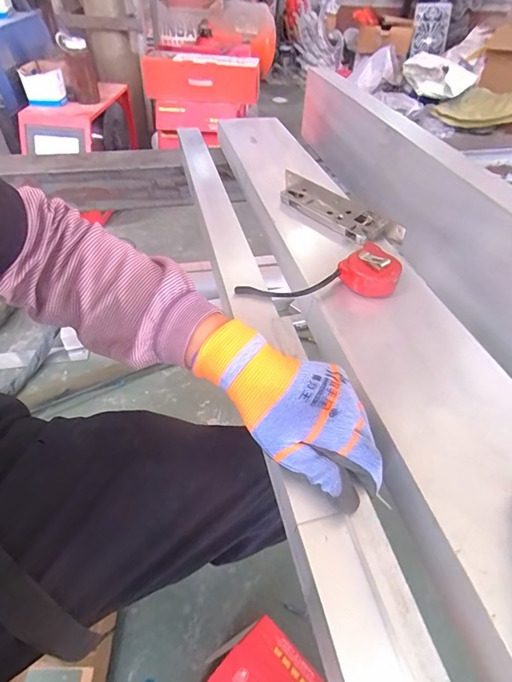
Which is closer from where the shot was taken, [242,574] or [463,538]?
[463,538]

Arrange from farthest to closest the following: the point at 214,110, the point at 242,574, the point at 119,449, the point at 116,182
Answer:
the point at 214,110 > the point at 116,182 > the point at 242,574 > the point at 119,449

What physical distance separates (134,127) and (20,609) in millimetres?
1976

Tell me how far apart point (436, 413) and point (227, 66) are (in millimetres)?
1827

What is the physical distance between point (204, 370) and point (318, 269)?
0.24m

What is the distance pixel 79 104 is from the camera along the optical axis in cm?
147.6

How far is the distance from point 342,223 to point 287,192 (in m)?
0.12

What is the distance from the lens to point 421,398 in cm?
35.3

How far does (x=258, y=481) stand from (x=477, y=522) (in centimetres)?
21.5

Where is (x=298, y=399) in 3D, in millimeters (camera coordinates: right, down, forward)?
(30, 42, 274)

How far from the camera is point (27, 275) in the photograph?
313mm

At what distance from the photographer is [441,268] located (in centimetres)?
52.9

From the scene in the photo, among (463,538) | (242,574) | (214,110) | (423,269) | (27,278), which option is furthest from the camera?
(214,110)

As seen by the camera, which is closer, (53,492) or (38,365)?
(53,492)

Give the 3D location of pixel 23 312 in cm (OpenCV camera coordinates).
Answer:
(-72.7, -8.8, 119.1)

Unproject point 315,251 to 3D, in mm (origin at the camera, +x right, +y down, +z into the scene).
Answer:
(81, -122, 520)

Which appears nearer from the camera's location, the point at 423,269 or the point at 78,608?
the point at 78,608

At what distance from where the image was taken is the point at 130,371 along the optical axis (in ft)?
3.38

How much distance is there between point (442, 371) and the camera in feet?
1.23

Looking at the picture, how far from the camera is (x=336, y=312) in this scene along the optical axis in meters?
0.44

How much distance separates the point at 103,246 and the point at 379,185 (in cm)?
51.2

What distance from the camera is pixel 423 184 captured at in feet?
1.75

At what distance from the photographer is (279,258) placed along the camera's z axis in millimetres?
560
